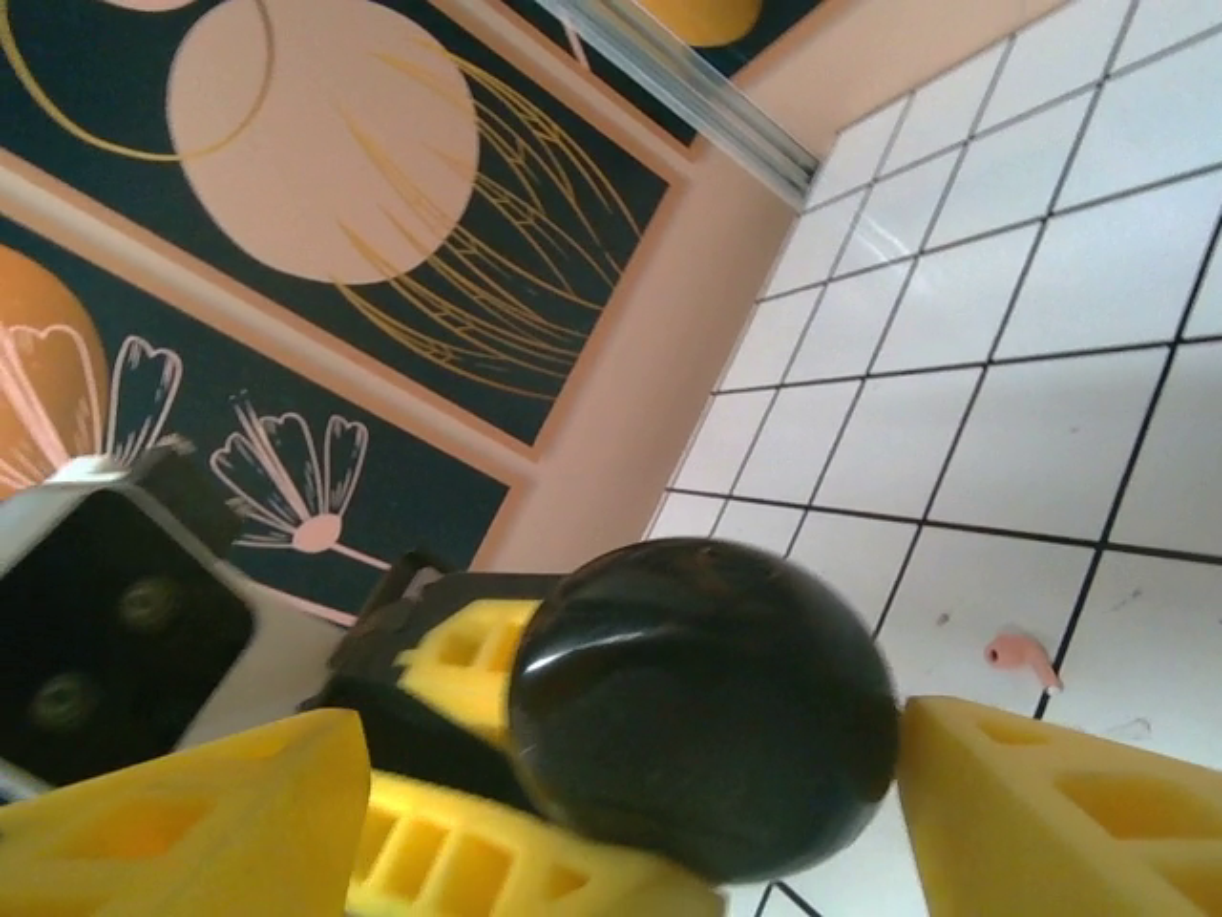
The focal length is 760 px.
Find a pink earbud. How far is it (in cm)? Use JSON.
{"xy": [1012, 650], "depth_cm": 32.8}
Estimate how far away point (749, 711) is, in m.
0.082
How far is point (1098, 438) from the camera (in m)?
0.343
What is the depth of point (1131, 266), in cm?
37.4
